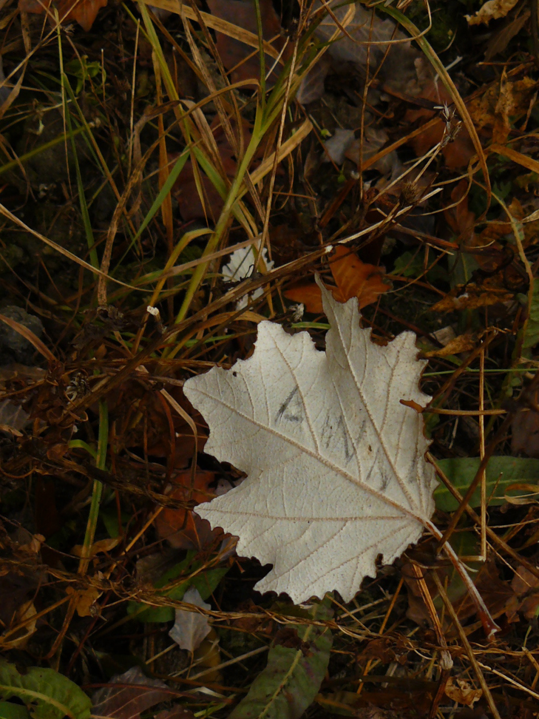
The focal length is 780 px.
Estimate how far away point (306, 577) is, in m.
0.182
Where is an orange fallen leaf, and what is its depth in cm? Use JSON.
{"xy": [345, 282], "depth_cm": 21.5}
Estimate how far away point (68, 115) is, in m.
0.222
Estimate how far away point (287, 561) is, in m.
0.183
